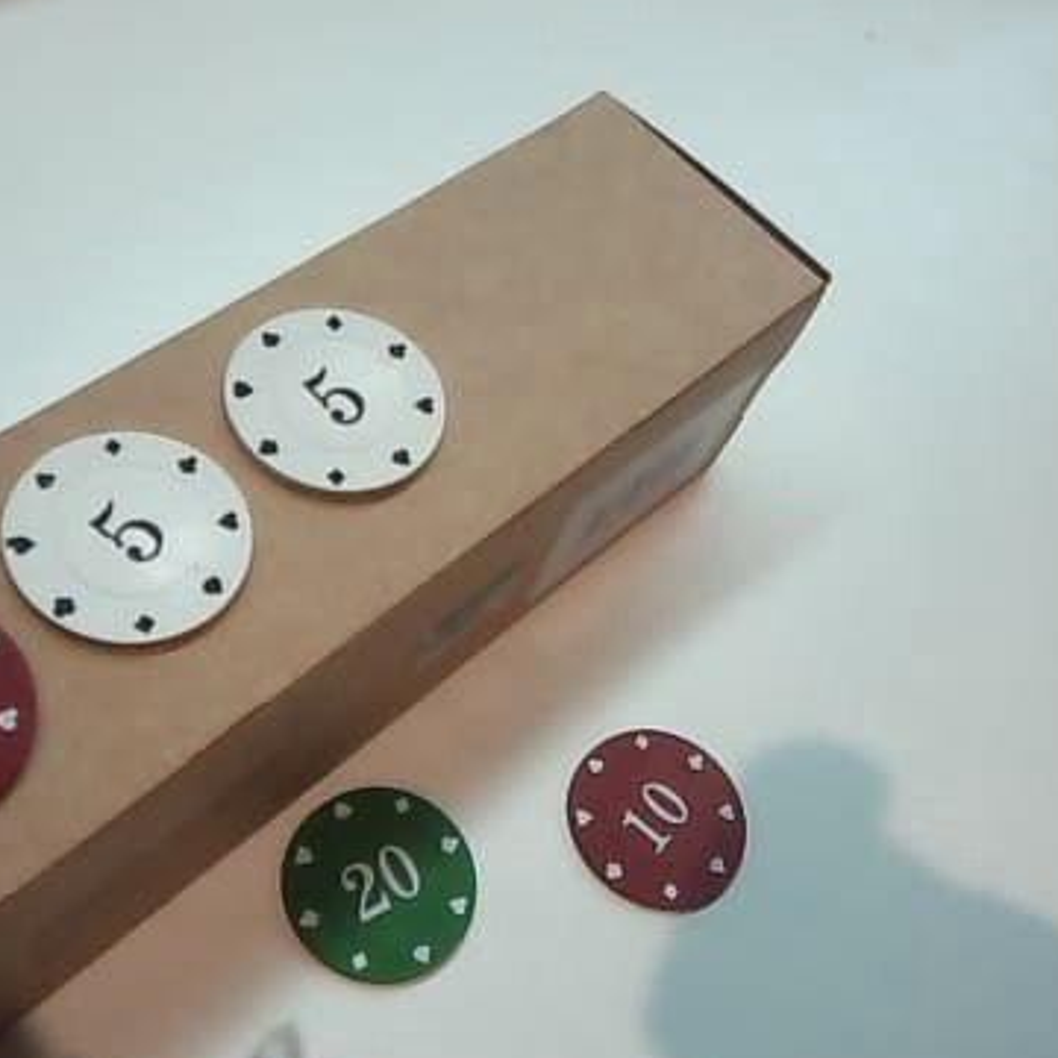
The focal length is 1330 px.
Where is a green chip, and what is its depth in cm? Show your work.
Location: (377, 865)
Opposite edges: (379, 789), (379, 983)
Size in the image = 983 - 789 = 194 px
Physical size: about 3.8 cm
Depth = focal length * physical size / size in the image = 1330 * 3.8 / 194 = 26.1 cm
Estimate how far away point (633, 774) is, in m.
0.283
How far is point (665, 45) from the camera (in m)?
0.397
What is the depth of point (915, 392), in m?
0.352
